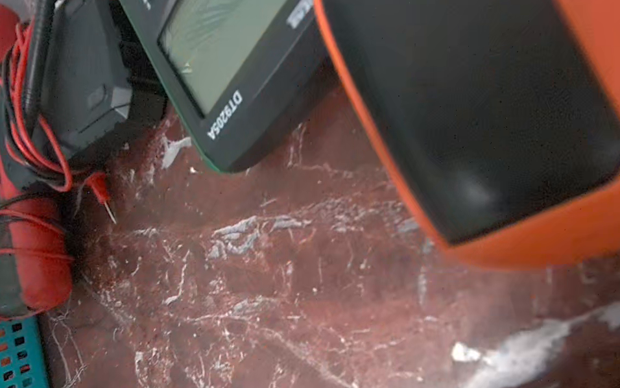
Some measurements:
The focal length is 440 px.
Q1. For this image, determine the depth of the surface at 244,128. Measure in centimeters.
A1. About 14.5 centimetres.

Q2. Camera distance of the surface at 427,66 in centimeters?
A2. About 8.0 centimetres.

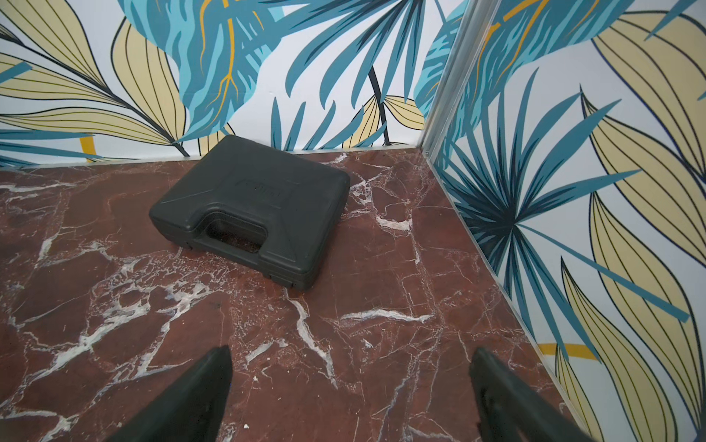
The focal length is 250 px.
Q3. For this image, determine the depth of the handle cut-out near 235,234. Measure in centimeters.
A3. About 35.3 centimetres.

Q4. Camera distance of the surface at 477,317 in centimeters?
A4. About 35.6 centimetres.

